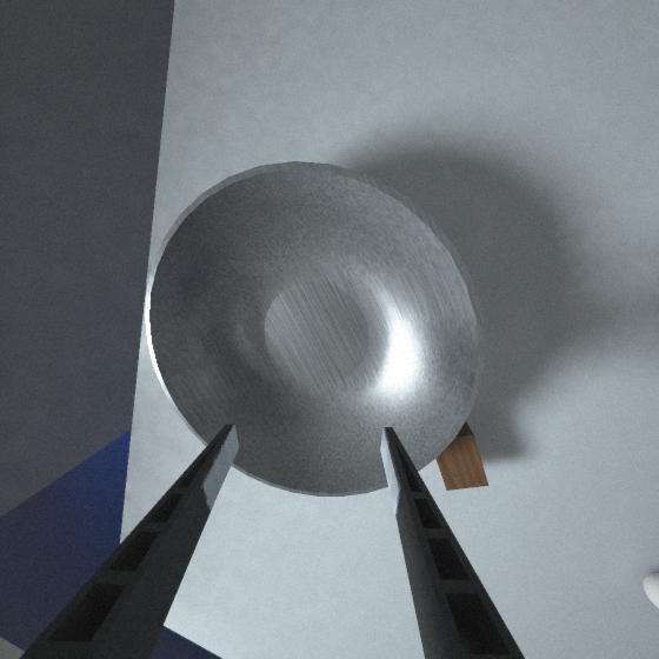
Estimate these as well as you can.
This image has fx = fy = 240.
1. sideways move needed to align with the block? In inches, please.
right by 3.7 in
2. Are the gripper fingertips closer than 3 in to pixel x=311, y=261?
no
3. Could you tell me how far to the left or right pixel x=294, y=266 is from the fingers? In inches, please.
left by 0.6 in
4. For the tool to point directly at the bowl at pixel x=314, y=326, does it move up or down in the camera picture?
up
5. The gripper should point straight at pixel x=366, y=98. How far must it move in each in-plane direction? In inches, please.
right by 1.1 in and up by 6.1 in
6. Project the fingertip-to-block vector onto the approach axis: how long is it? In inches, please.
around 1.4 in
